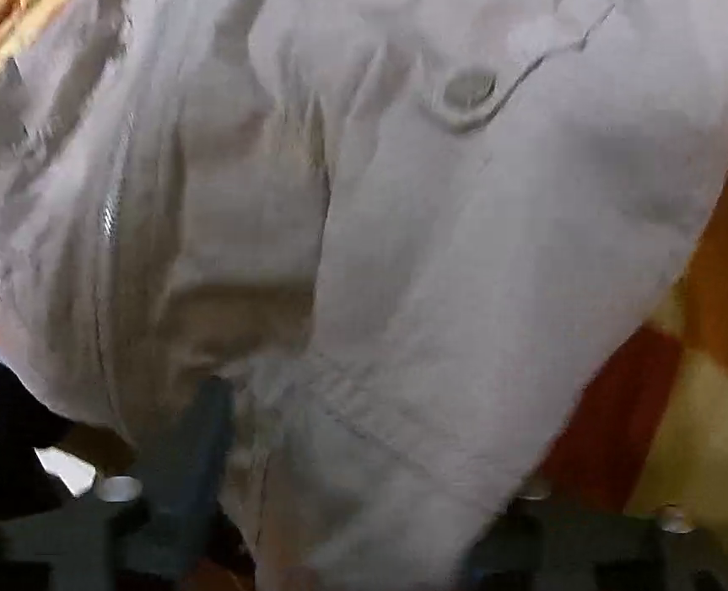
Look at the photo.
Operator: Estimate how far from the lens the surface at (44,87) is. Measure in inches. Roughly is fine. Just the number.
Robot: 10
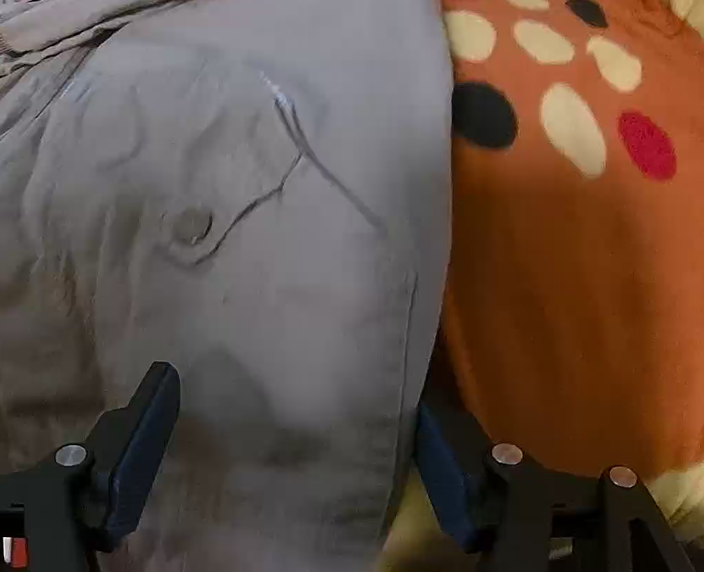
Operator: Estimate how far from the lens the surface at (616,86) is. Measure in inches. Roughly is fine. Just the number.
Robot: 6
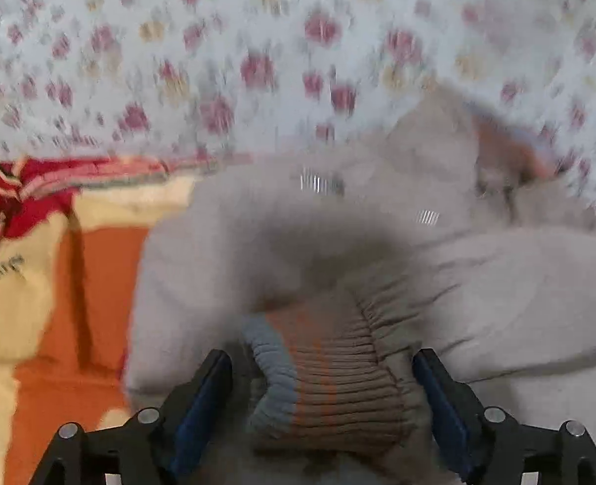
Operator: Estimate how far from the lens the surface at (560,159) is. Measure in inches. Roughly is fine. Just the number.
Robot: 8
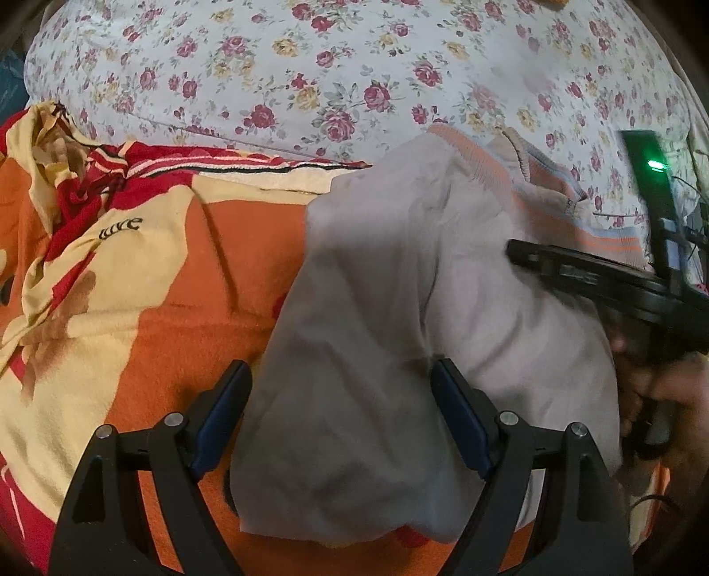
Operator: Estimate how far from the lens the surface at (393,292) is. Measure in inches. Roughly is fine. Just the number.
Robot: 5
